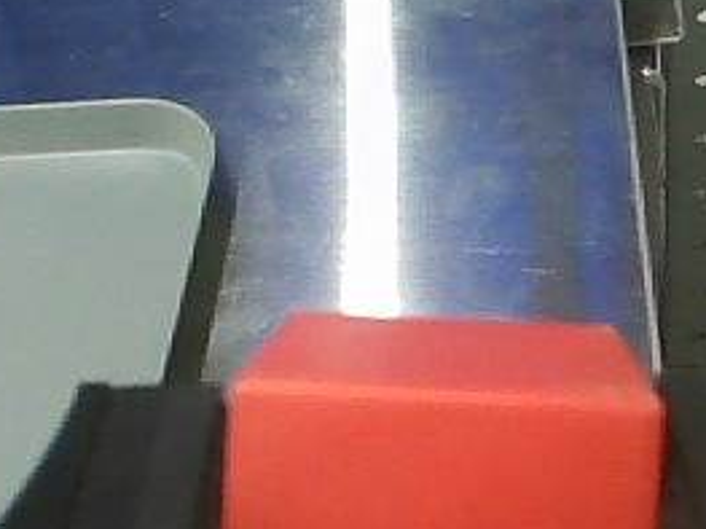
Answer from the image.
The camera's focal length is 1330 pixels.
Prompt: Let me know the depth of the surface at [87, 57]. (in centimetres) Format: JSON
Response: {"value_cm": 52.2}

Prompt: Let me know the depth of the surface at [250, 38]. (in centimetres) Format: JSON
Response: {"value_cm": 51.0}

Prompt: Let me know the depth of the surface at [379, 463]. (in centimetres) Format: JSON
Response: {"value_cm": 10.0}

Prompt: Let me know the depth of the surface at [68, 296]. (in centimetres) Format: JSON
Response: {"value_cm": 42.7}

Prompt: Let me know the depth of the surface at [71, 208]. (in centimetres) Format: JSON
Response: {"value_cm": 45.3}

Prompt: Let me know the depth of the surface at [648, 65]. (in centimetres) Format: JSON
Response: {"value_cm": 72.5}

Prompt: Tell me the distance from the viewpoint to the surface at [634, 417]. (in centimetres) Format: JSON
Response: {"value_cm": 9.9}

